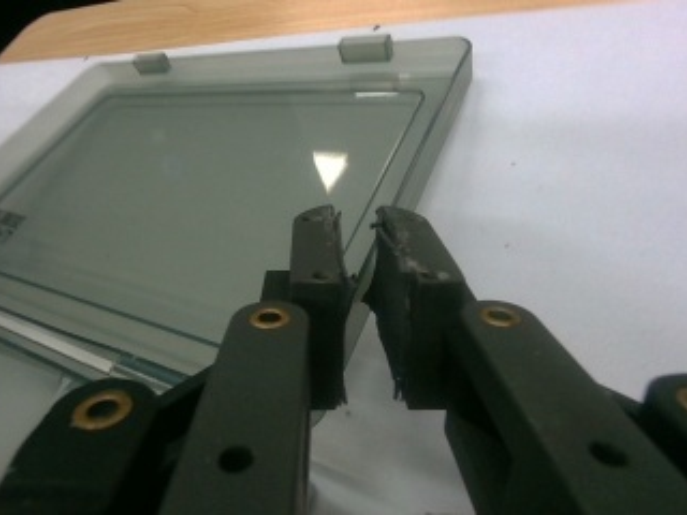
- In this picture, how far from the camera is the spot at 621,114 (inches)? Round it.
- About 5 inches.
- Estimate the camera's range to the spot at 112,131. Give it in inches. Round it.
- Estimated at 9 inches.
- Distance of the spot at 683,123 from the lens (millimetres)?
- It's 131 millimetres away.
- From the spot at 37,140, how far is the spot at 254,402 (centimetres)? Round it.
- The distance is about 27 centimetres.
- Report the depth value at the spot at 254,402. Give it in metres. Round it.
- The depth is 0.06 metres.
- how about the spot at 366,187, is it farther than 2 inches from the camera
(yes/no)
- Yes.
